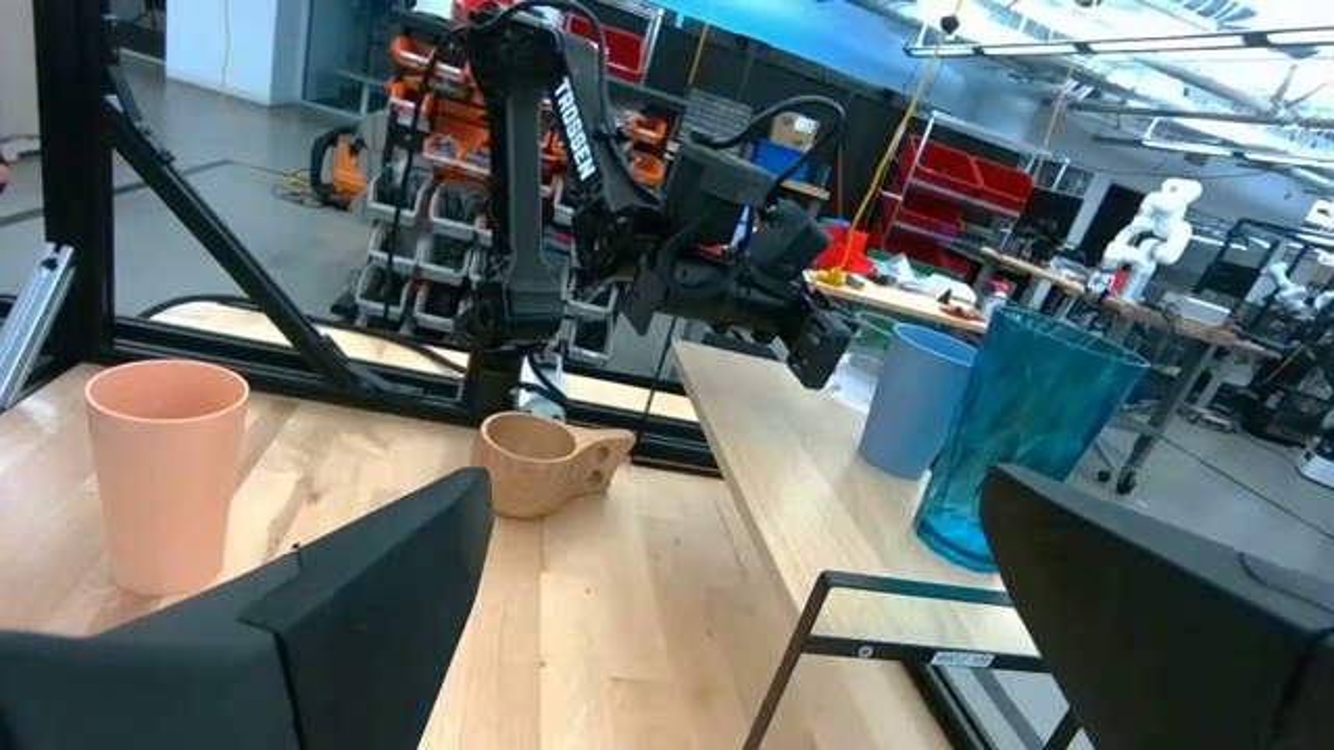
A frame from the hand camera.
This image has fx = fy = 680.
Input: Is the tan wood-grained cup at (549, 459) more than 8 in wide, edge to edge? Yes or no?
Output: no
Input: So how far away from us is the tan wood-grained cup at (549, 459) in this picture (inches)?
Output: 24.1
